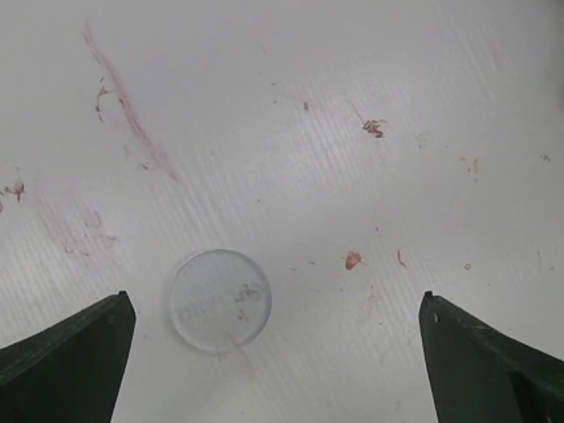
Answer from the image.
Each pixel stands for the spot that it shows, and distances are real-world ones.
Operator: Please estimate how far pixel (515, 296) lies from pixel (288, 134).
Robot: Straight line: 19.9 cm.
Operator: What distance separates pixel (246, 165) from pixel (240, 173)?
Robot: That's roughly 0.6 cm.
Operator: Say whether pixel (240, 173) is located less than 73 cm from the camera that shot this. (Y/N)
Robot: Y
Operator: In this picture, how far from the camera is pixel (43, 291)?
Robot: The camera is 30.3 cm from pixel (43, 291).
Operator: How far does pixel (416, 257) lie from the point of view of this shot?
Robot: About 35.3 cm from the camera.
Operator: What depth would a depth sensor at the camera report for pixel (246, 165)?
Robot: I'd say 33.7 cm.
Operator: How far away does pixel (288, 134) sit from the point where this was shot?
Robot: Close to 34.5 cm.
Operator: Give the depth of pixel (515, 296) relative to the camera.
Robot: I'd say 36.5 cm.
